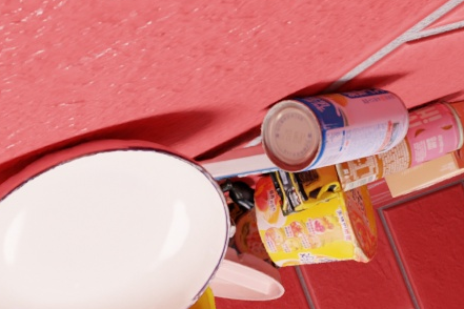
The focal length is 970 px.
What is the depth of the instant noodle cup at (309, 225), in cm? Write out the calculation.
Edge pixels: (255, 221), (376, 221)
True size ≈ 13.9 cm
Size in pixels = 376 - 255 = 121 px
Distance from the camera = focal length · true size / size in pixels = 970 · 13.9 / 121 = 111.4 cm
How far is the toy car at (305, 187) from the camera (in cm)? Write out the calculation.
Edge pixels: (276, 194), (337, 173)
True size ≈ 5.9 cm
Size in pixels = √((337 - 276)² + (194 - 173)²) = 65 px
Distance from the camera = focal length · true size / size in pixels = 970 · 5.9 / 65 = 88.0 cm
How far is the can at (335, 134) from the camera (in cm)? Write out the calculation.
Edge pixels: (261, 139), (408, 119)
True size ≈ 11.4 cm
Size in pixels = √((408 - 261)² + (139 - 119)²) = 148 px
Distance from the camera = focal length · true size / size in pixels = 970 · 11.4 / 148 = 74.7 cm
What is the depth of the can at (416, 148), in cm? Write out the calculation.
Edge pixels: (336, 168), (460, 122)
True size ≈ 14.0 cm
Size in pixels = √((460 - 336)² + (168 - 122)²) = 132 px
Distance from the camera = focal length · true size / size in pixels = 970 · 14.0 / 132 = 102.9 cm
